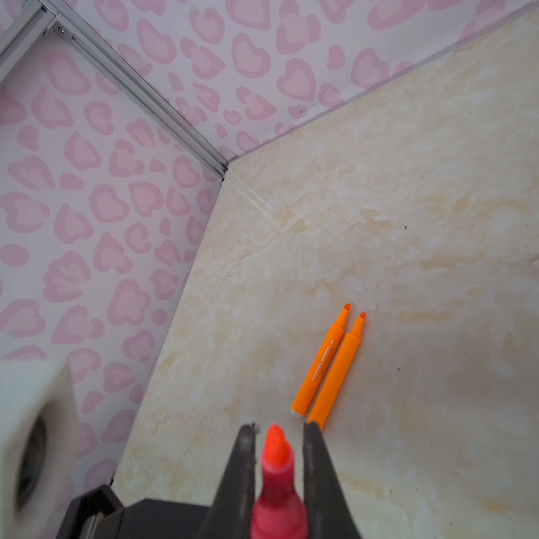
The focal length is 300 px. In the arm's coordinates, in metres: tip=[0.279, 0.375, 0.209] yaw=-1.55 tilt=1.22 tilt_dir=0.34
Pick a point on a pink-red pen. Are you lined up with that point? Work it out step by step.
Pink-red pen: at (278, 490)
Spot straight below the gripper: (272, 443)
Error right in the picture ≈ 0.017 m
Error up in the picture ≈ -0.012 m
Picture right, in the arm's axes = (cos(yaw), sin(yaw)) = (cos(-1.55), sin(-1.55)) = (0.021, -1.000)
Picture up, in the arm's axes = (-sin(yaw), cos(yaw)) = (1.000, 0.021)
Move = error right × picture right + error up × picture up = 0.017 × (0.021, -1.000) + (-0.012) × (1.000, 0.021) = (-0.012, -0.017) m
Target = tip + move = (0.279, 0.375) + (-0.012, -0.017) = (0.267, 0.358) m
Distance to move = √((-0.012)² + (-0.017)²) = 0.021 m
Lined up (within 0.02 m)? 0.021 ≥ 0.02, so no
